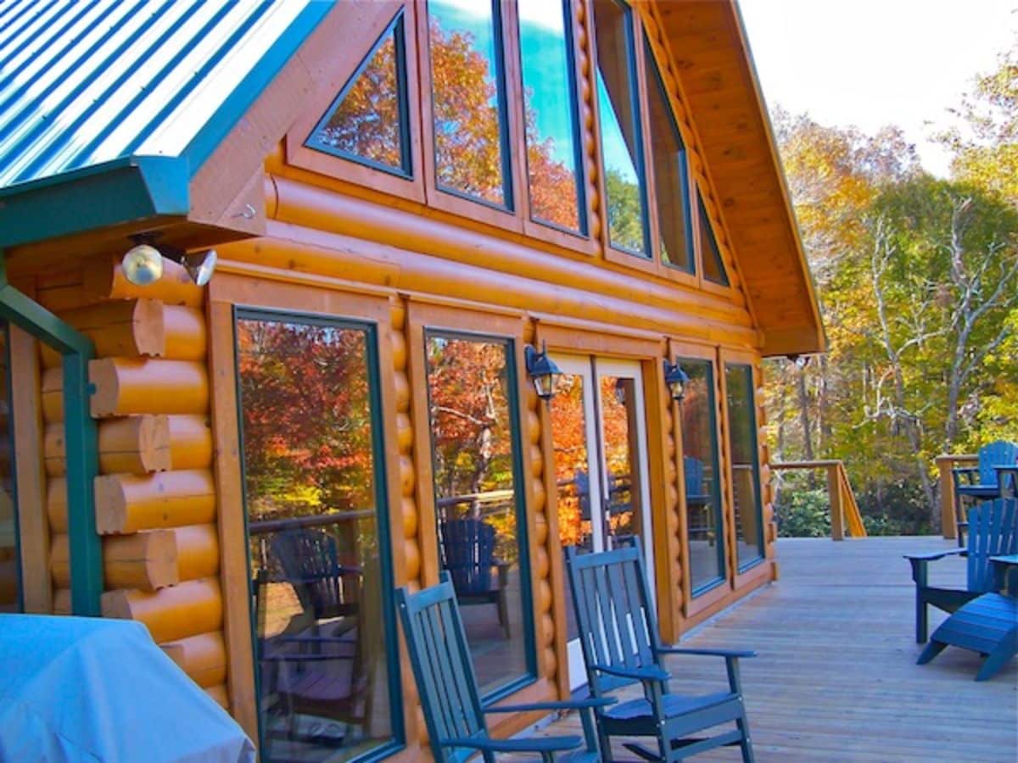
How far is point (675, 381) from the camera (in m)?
7.801
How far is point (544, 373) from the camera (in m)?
5.691
